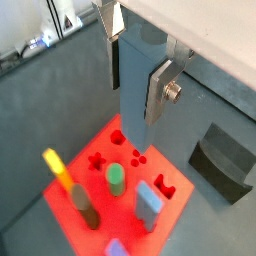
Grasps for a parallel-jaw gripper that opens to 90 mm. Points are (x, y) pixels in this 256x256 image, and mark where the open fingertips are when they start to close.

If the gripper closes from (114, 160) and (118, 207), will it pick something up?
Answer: Yes

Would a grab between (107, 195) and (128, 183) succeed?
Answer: Yes

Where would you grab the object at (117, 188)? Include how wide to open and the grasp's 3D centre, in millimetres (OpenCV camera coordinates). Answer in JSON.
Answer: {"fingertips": [[102, 185], [129, 178]], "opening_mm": 56, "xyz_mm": [-17, 81, 319]}

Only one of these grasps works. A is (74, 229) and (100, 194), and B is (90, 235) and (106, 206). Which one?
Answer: A

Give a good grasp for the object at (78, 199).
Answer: [[73, 219], [94, 192]]

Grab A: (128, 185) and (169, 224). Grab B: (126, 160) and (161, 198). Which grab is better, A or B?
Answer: A

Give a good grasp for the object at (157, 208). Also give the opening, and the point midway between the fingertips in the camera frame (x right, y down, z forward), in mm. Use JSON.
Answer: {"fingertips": [[130, 201], [163, 208]], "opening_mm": 53, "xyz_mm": [35, 90, 248]}

